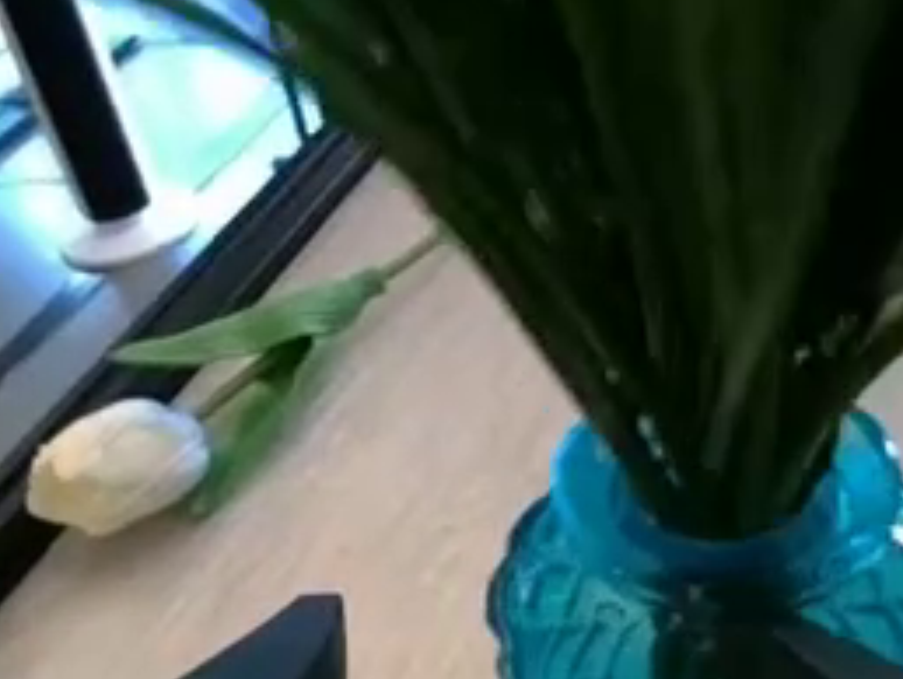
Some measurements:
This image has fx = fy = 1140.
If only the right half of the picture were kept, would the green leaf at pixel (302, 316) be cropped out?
yes
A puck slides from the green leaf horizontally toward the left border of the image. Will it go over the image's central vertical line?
no
